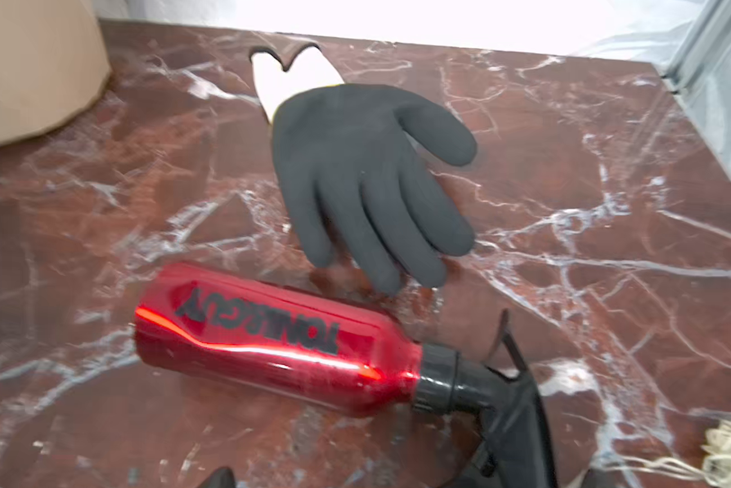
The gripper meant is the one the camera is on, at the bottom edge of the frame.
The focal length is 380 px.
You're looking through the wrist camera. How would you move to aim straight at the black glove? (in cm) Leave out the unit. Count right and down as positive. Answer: [-2.8, -2.9]
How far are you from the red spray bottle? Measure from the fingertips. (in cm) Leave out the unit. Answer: 8.5
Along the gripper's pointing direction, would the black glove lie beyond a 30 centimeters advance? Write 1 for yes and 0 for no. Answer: 0
